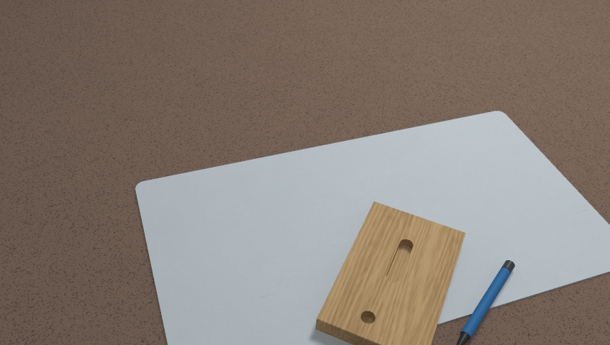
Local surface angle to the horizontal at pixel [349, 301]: 0 degrees
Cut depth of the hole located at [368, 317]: 0.9 cm
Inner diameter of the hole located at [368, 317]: 1.3 cm
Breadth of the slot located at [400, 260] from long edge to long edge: 1.3 cm
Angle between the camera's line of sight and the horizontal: 44 degrees
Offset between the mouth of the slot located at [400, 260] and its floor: 0.9 cm
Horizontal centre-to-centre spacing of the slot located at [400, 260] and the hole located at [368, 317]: 7.1 cm
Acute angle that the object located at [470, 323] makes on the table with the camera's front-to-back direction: 34 degrees
